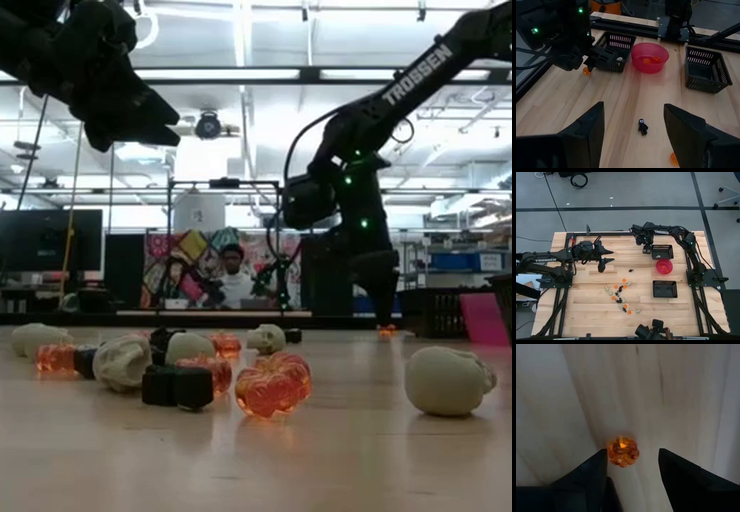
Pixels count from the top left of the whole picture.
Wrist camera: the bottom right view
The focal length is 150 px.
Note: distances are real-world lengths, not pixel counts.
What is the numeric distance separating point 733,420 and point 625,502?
123mm

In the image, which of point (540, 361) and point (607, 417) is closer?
point (540, 361)

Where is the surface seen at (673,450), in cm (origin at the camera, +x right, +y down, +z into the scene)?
(3.8, 1.9, 13.3)

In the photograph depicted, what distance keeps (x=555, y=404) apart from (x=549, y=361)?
2.5cm

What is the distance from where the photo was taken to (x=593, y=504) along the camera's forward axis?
0.232 ft

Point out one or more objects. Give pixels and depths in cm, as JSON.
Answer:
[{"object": "orange trinket", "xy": [623, 452], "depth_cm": 11.3}]

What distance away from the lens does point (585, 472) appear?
0.227ft

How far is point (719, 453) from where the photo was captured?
0.477 feet

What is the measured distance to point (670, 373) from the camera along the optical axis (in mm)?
100

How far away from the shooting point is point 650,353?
0.091 meters

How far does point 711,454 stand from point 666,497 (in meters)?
0.065

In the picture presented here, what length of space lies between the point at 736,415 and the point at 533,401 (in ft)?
0.488

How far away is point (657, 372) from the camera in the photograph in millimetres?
97

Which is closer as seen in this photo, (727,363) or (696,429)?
(727,363)

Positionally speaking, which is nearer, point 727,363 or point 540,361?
point 540,361

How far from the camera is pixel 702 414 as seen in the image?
0.120m

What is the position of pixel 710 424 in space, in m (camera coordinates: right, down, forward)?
(0.065, -0.002, 0.126)

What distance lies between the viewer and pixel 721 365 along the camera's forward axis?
0.103m
